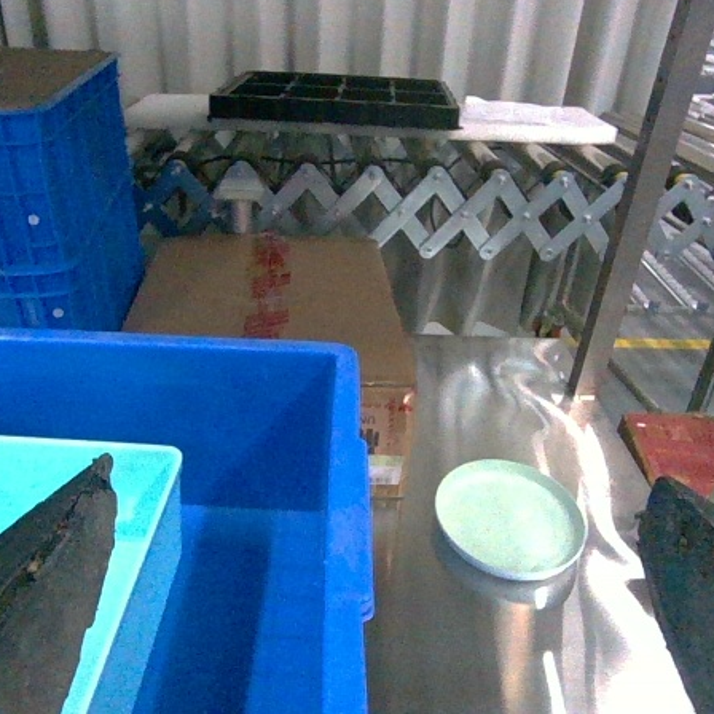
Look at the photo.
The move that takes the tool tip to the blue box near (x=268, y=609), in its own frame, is 49 mm to the left, 359 mm down and 250 mm forward.
